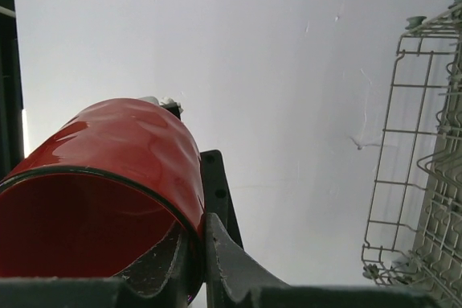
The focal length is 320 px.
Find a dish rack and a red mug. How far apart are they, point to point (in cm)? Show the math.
Dish rack: at (412, 248), depth ≈ 61.7 cm
Red mug: at (102, 190), depth ≈ 18.0 cm
Gap across the image ≈ 48.7 cm
Depth gap = 61.7 - 18.0 = 43.7 cm
Straight-line distance = √(gap across the image² + depth gap²) = √(48.7² + 43.7²) = 65.4 cm
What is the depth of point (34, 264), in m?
0.141
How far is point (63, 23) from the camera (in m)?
0.711
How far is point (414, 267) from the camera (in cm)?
59.0
